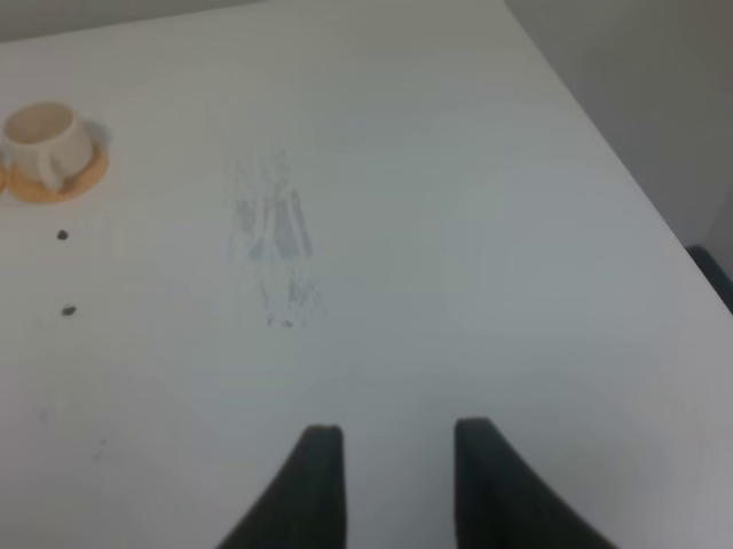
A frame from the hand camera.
Question: Can you tell how far the point at (577, 20) is from the camera? I need it in m. Reply in plain English.
Answer: 0.780 m or so.

Question: I want the one farther from the camera, the point at (566, 175) or the point at (572, 469). Reply in plain English.
Answer: Probably the point at (566, 175).

Question: How far does the camera sit from the point at (197, 182)? I need it in m. Reply in plain English.
Answer: I'd estimate 0.523 m.

Question: camera to the point at (679, 213) distance pls
I need it in m. Reply in plain English.
Answer: 0.920 m, roughly.

Question: Could you check if the point at (246, 478) is closer to the camera than 0.16 m? Write 1 for yes and 0 for no.
Answer: 0

Question: What's the distance to the point at (273, 76) from the camera position? I need it in m. Reply in plain English.
Answer: I'd estimate 0.609 m.

